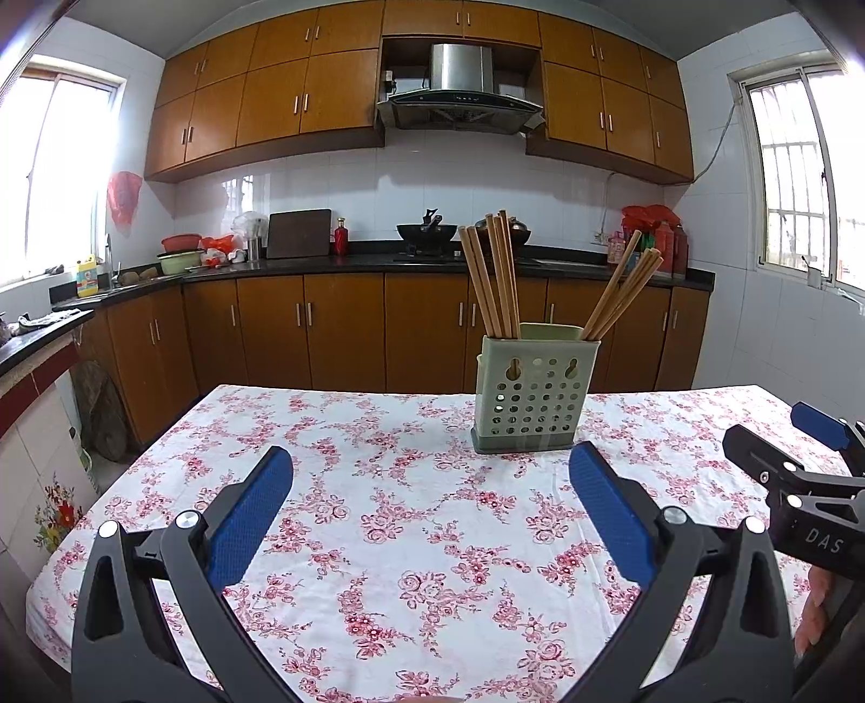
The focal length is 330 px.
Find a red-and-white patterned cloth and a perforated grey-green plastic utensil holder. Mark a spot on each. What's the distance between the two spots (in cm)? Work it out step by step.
Red-and-white patterned cloth: at (412, 564), depth ≈ 22.6 cm
Perforated grey-green plastic utensil holder: at (533, 382), depth ≈ 34.9 cm
Gap in the image plane ≈ 18.5 cm
Depth gap = 34.9 - 22.6 = 12.3 cm
Distance = √(gap in the image plane² + depth gap²) = √(18.5² + 12.3²) = 22.2 cm
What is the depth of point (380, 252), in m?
1.93
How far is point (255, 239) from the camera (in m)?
1.81
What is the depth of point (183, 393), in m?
1.44
